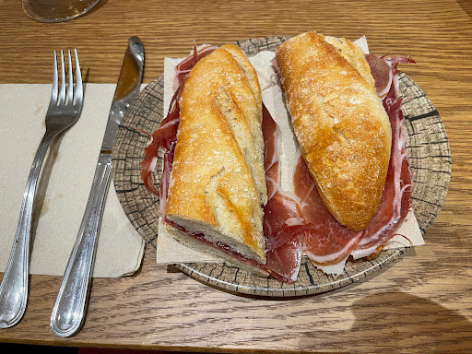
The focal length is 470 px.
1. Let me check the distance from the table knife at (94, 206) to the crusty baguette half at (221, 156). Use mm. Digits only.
93
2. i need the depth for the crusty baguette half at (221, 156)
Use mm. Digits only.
268
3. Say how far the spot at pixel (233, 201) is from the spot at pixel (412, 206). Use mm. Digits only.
108
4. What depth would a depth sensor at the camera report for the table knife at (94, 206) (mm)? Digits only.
301
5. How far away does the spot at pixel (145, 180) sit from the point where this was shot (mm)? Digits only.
296
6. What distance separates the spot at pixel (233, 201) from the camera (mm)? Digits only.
260
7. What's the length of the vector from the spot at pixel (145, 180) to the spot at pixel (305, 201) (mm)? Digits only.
101
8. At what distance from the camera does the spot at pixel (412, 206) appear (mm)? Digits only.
280
